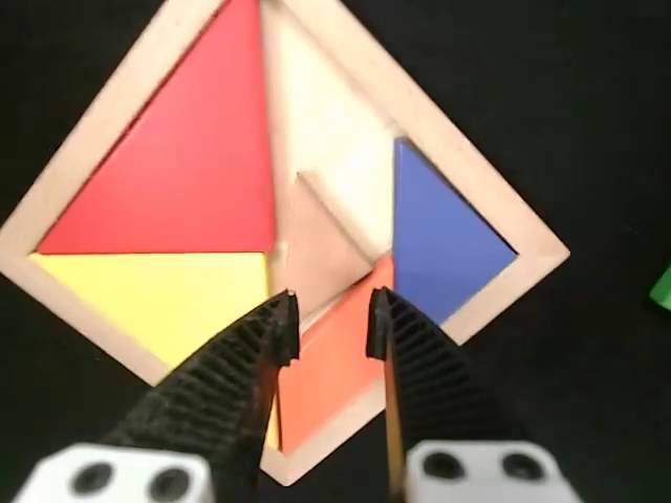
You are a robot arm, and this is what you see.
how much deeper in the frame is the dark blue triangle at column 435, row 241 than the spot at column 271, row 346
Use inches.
roughly 1.1 inches

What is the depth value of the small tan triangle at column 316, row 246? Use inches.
roughly 5.6 inches

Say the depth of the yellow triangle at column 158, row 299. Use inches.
roughly 5.8 inches

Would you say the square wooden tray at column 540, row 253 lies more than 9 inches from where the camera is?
no

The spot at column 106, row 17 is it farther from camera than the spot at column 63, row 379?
no

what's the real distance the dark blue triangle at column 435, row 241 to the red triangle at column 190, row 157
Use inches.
roughly 2.9 inches

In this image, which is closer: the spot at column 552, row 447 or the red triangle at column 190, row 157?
the red triangle at column 190, row 157

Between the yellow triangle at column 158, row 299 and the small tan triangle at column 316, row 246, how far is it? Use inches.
roughly 2.0 inches

